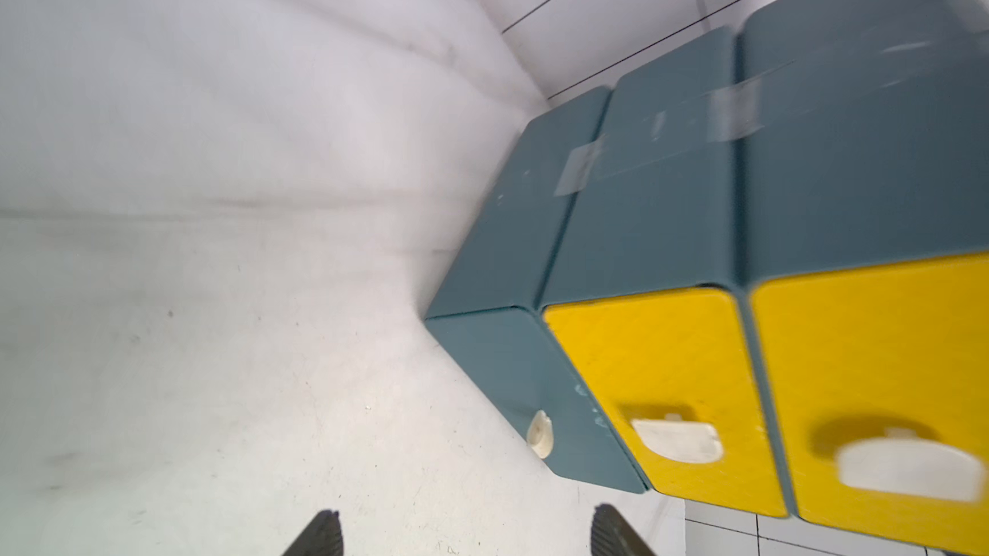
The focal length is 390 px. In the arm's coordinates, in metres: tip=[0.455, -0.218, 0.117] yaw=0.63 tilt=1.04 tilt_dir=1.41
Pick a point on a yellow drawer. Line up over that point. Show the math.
Yellow drawer: pixel (658, 355)
Where the gripper would land: (274, 467)
Offset right in the picture ≈ 0.097 m
Offset up in the picture ≈ 0.042 m
Picture right, in the arm's axes = (cos(yaw), sin(yaw)) = (cos(0.63), sin(0.63)) = (0.808, 0.589)
Picture up, in the arm's axes = (-sin(yaw), cos(yaw)) = (-0.589, 0.808)
Move = offset right * picture right + offset up * picture up = 0.097 * (0.808, 0.589) + 0.042 * (-0.589, 0.808) = (0.054, 0.091) m
Target = tip + move = (0.455, -0.218) + (0.054, 0.091) = (0.509, -0.127) m
Distance to move = sqrt(0.054^2 + 0.091^2) = 0.106 m
Already lined up (within 0.02 m)? 0.106 >= 0.02, so no
